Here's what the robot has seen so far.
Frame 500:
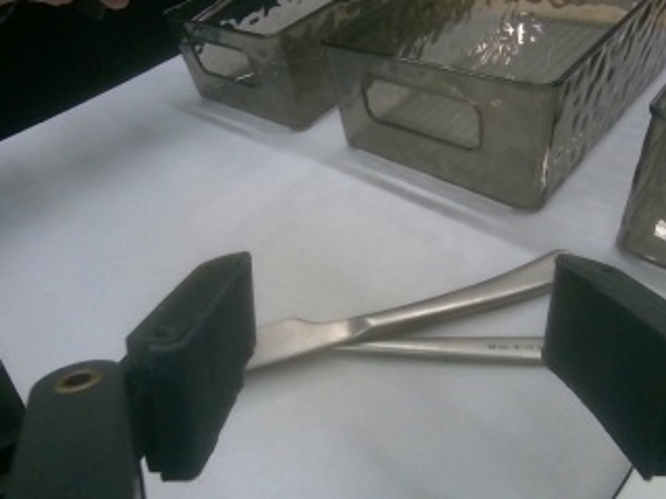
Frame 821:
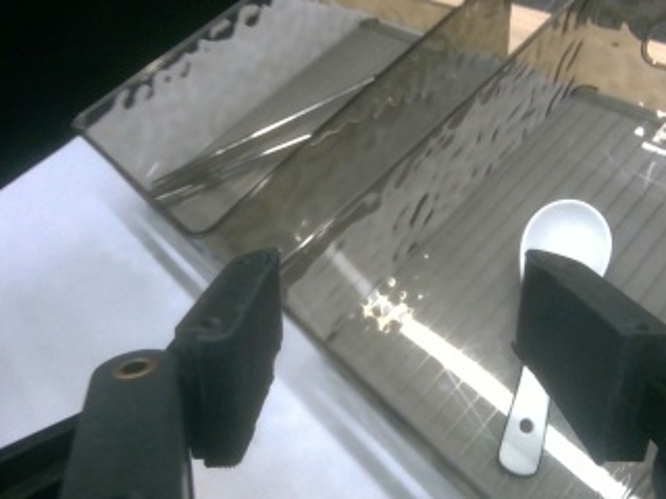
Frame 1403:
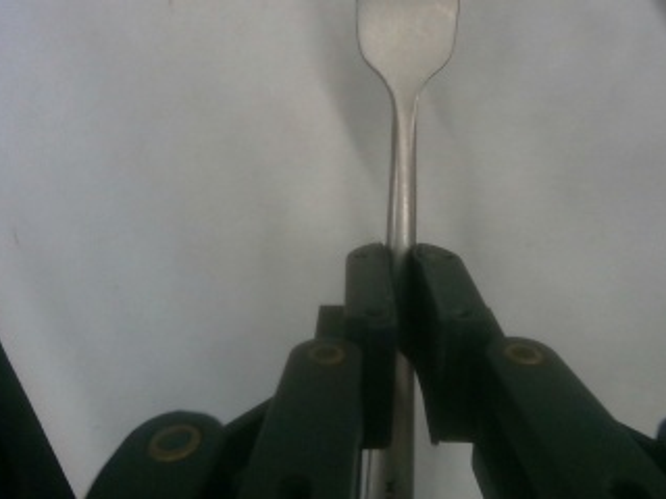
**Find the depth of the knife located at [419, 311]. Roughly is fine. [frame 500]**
210 mm from the camera.

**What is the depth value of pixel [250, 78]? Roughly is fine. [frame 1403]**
Roughly 139 mm.

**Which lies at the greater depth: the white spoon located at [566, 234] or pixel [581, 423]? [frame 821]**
The farther one is the white spoon located at [566, 234].

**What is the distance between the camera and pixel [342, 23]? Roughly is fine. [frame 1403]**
Looks like 136 mm.

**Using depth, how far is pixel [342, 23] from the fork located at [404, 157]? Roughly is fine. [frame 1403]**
Estimated: 65 mm.

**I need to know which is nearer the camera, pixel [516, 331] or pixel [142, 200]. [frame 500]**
Going with pixel [516, 331].

